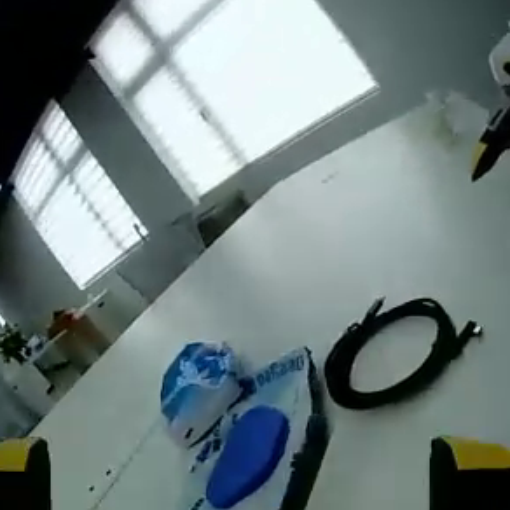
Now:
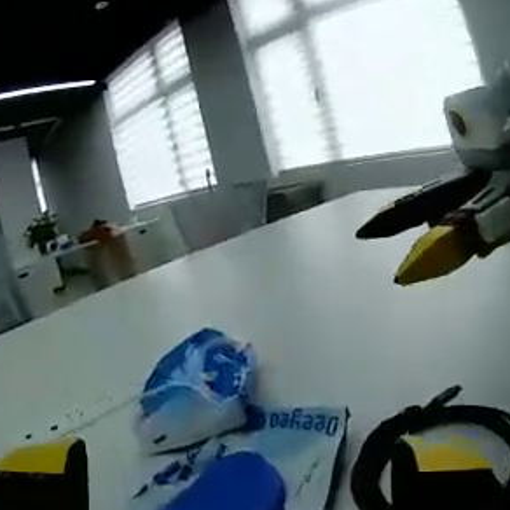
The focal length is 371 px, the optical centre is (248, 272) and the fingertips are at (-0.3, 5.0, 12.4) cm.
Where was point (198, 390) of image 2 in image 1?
[199, 383]
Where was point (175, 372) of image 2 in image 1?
[178, 381]
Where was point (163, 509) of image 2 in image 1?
[211, 473]
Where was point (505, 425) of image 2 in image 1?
[426, 307]
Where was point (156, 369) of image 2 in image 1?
[163, 384]
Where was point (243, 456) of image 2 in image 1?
[250, 413]
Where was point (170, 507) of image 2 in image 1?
[215, 470]
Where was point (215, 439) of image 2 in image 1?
[227, 413]
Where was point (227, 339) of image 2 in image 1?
[207, 345]
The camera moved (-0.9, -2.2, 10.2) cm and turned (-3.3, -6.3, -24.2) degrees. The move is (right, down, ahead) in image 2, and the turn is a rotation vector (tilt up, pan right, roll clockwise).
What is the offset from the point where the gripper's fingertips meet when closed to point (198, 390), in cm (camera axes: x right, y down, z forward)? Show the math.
Match in image 1: (199, 383)
Lens distortion: small
Without the rotation = (199, 383) rotated by (3.3, 6.3, 24.2) degrees = (204, 339)
Parallax in y = 339 - 390 = -51 px
Pixels from centre = 339 - 272 = 67 px
Depth = (focal length * move down - pixels from centre * move ahead) / parallax = (371 * (-2.2) - 67 * 10.2) / (-51) = (-816.2 - 683.4) / (-51) = -1499.6 / (-51) = 29.4 cm
Right of the camera ≈ -4.1 cm
Down from the camera ≈ 9.7 cm
From the fingertips = (right, down, depth) - fingertips = (-4.1, 9.7, 29.4) - (-0.3, 5.0, 12.4) = (-3.8, 4.7, 17.0) cm
Would closing now pinch that exact spot? no
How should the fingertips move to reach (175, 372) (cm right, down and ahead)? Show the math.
Match in image 1: (178, 381)
Lens distortion: small
Without the rotation = (178, 381) rotated by (3.3, 6.3, 24.2) degrees = (186, 328)
Parallax in y = 328 - 372 = -44 px
Pixels from centre = 328 - 272 = 56 px
Depth = (focal length * move down - pixels from centre * move ahead) / parallax = (371 * (-2.2) - 56 * 10.2) / (-44) = (-816.2 - 571.2) / (-44) = -1387.4 / (-44) = 31.5 cm
Right of the camera ≈ -6.4 cm
Down from the camera ≈ 8.9 cm
From the fingertips = (right, down, depth) - fingertips = (-6.4, 8.9, 31.5) - (-0.3, 5.0, 12.4) = (-6.1, 3.9, 19.1) cm
Would closing now pinch that exact spot? no
